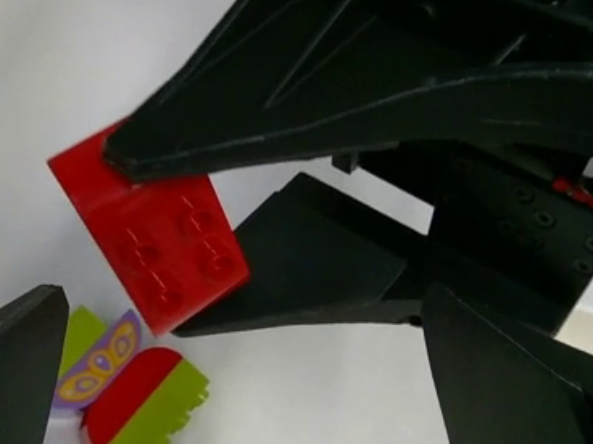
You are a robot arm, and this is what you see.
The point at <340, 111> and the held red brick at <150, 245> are 5.4 cm apart.
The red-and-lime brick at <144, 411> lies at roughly 30.7 cm from the camera.
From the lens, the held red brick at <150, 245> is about 14.9 cm away.
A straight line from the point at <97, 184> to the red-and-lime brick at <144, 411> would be 19.6 cm long.
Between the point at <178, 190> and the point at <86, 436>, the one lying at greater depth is the point at <86, 436>.
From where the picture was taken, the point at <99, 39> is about 42.4 cm away.
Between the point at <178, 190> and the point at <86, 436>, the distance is 20.0 cm.
